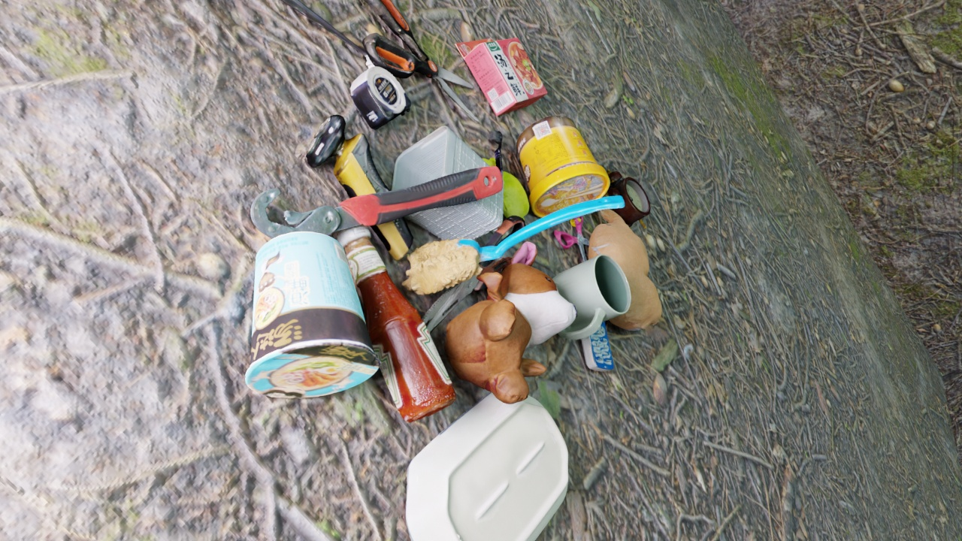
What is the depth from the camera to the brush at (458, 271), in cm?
74.5
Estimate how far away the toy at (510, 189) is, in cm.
95.6
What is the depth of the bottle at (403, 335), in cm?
69.3
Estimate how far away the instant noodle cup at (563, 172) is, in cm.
101.3
